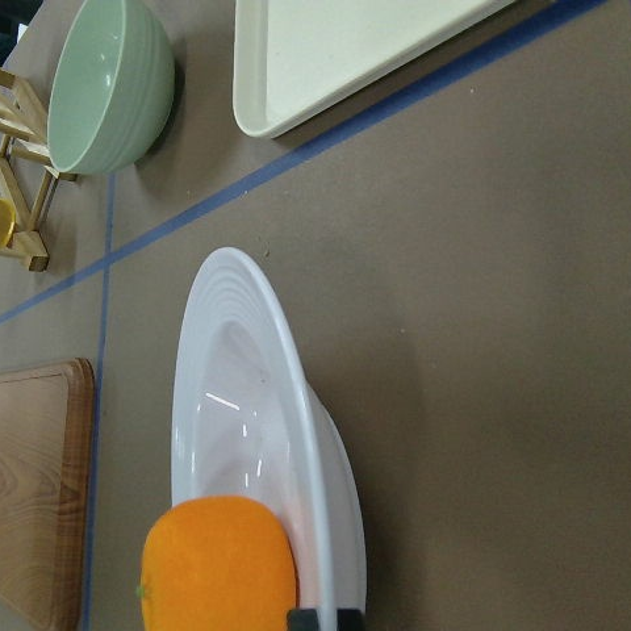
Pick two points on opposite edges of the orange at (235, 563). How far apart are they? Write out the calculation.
Real size ≈ 5.6 cm
Edges: (141, 563), (295, 563)
Size in the image = 295 - 141 = 154 px
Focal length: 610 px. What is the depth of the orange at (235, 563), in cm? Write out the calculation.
Depth = focal length · real size / size in the image = 610 · 5.6 / 154 = 22.2 cm
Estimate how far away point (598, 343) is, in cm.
18.5
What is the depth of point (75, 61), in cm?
47.4
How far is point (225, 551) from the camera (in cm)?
20.8
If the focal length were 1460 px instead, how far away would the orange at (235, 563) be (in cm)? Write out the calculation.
Depth = focal length · real size / size in the image = 1460 · 5.6 / 154 = 53.1 cm
